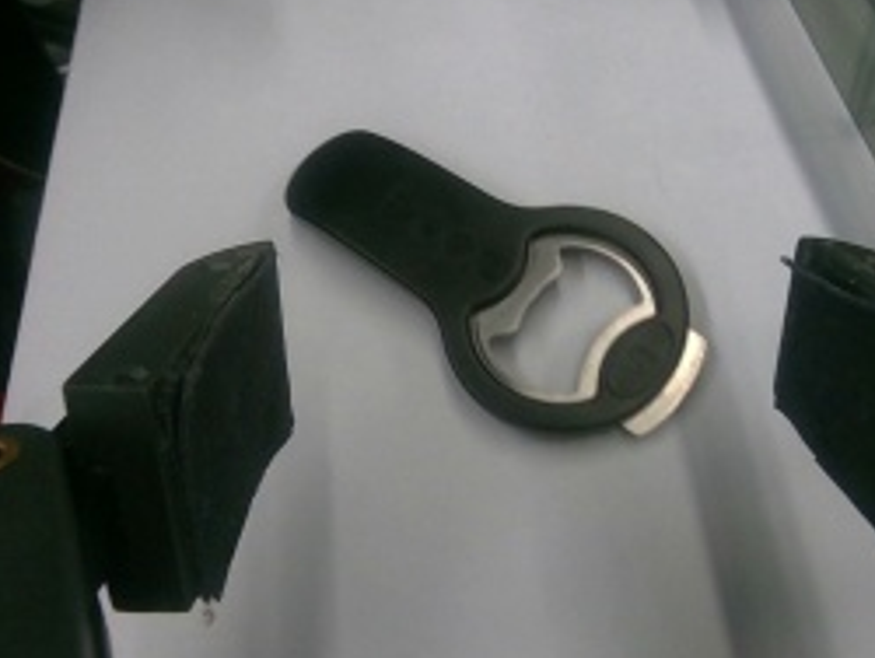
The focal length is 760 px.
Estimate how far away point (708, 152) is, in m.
0.160
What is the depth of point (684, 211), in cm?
15.5
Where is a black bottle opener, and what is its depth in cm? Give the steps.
Location: (470, 246)
Edges: (353, 248), (701, 364)
Size in the image = √((701 − 353)² + (364 − 248)²) = 367 px
Actual size ≈ 7.2 cm
Depth = focal length × actual size / size in the image = 760 × 7.2 / 367 = 14.9 cm
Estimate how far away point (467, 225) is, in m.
0.152
